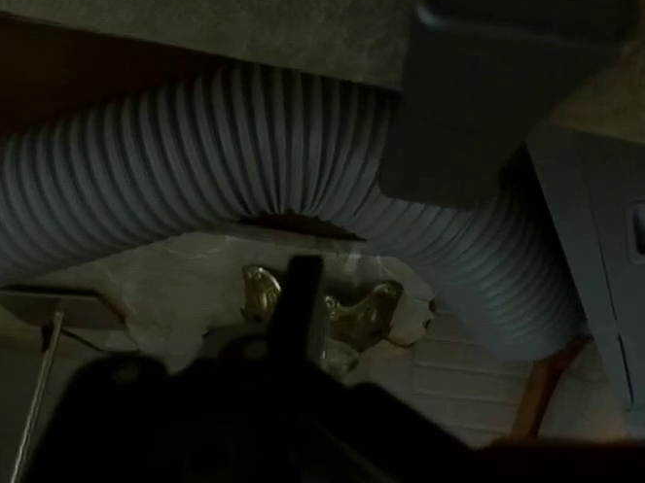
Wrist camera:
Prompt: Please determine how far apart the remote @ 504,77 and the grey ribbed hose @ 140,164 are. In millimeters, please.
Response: 437 mm

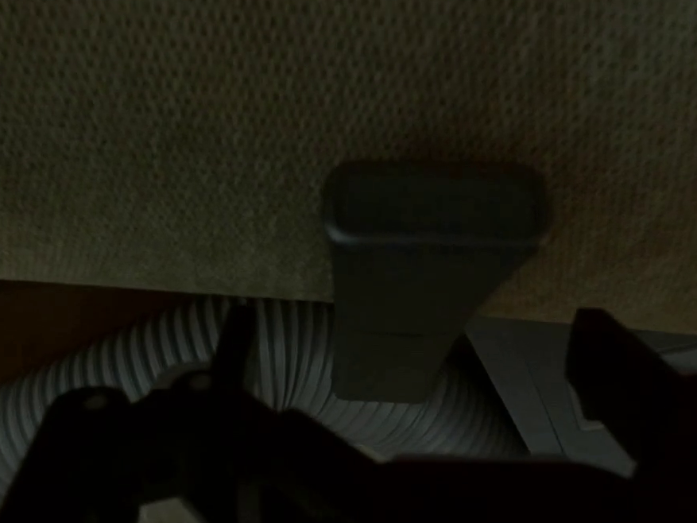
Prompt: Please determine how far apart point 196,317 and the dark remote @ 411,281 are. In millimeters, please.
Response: 418 mm

